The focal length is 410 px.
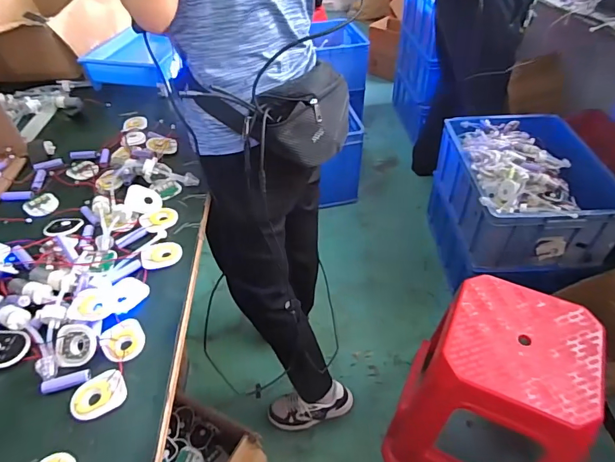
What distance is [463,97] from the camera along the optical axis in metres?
1.413

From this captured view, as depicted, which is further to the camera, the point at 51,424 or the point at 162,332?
the point at 162,332

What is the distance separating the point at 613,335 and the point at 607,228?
281 mm

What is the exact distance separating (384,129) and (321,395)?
4.974 ft

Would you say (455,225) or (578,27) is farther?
(578,27)

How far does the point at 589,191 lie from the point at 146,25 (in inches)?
47.04

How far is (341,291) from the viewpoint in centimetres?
151.9

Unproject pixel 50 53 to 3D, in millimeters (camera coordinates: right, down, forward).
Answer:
(-607, -419, 979)

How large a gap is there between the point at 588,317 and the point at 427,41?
4.448 feet

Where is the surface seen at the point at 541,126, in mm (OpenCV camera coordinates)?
(744, -330, 1316)

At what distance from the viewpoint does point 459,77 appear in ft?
4.625

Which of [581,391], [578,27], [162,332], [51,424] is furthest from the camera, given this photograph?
[578,27]

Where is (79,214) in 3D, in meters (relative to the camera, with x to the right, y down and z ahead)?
(-0.392, -0.028, 0.711)

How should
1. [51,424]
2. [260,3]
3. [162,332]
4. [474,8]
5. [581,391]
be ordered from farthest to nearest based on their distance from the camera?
[474,8], [581,391], [260,3], [162,332], [51,424]

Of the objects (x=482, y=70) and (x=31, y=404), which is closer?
(x=31, y=404)

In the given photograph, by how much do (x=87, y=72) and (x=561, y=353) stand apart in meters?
1.223

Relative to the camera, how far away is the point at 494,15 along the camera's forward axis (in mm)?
1238

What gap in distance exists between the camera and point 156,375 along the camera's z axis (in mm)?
488

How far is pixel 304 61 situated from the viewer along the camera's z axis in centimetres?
73.9

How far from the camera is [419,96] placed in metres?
1.890

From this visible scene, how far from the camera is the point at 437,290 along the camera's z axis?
4.511 feet

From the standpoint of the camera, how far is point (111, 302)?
0.560 m

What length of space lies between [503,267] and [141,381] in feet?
3.386
